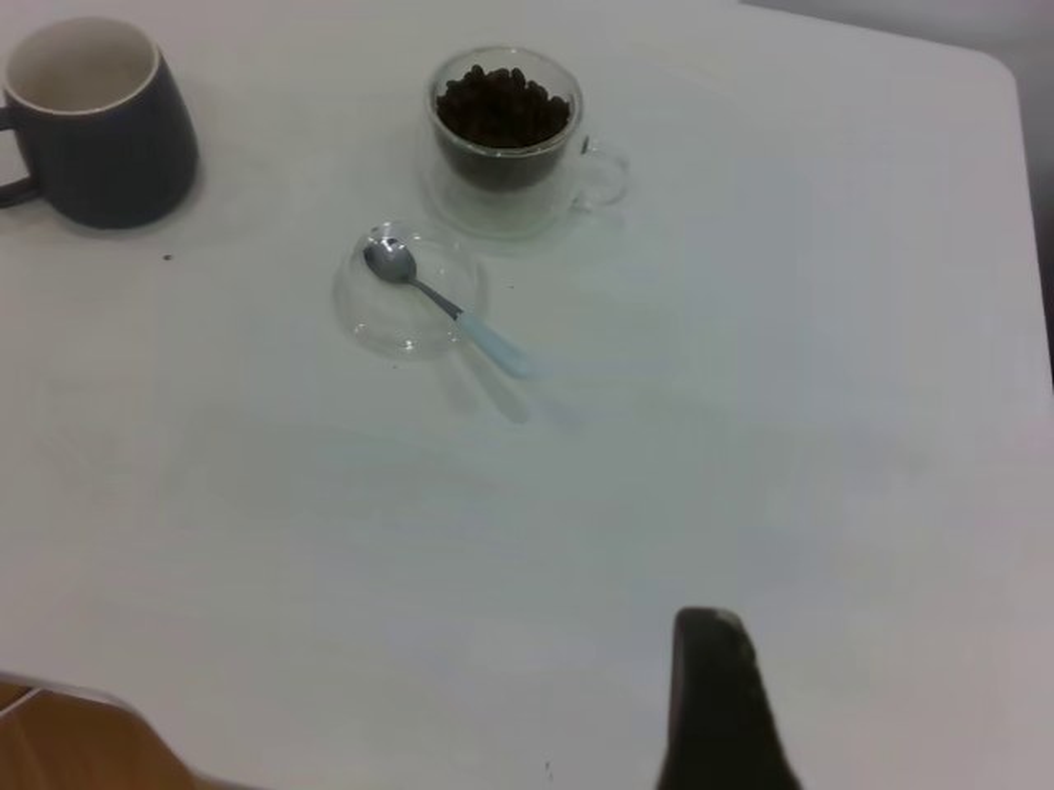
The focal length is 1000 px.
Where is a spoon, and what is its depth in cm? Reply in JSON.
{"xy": [386, 254], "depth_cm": 57.0}
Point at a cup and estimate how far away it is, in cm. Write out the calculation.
Position in the image: (496, 193)
Edges: (477, 50), (545, 225)
Size in the image = sqrt((545 - 477)^2 + (225 - 50)^2) = 188 px
Actual size ≈ 10.4 cm
Distance from the camera = focal length * actual size / size in the image = 1000 * 10.4 / 188 = 55.3 cm
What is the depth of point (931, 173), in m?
0.638
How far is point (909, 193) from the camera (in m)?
0.627
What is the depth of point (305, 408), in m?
0.518
